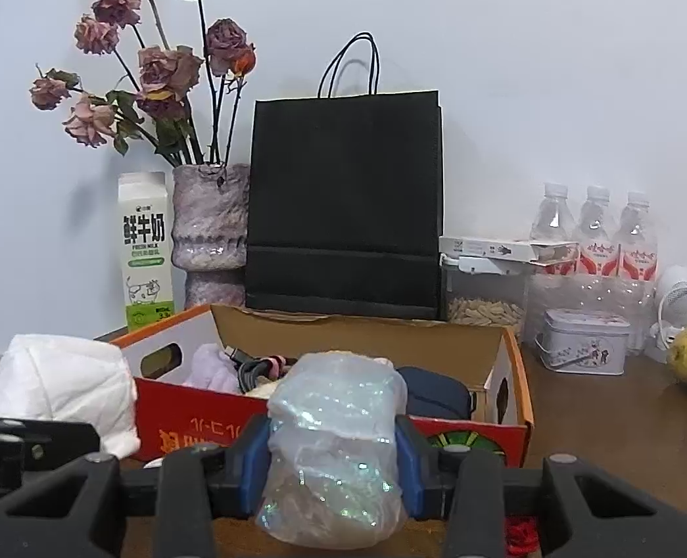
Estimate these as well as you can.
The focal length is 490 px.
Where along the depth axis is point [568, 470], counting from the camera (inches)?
3.2

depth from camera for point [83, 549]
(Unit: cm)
5.2

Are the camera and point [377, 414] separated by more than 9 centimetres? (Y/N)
Y

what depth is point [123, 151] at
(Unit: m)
0.613

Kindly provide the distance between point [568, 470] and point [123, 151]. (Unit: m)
0.669

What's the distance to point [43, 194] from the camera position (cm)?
86.2

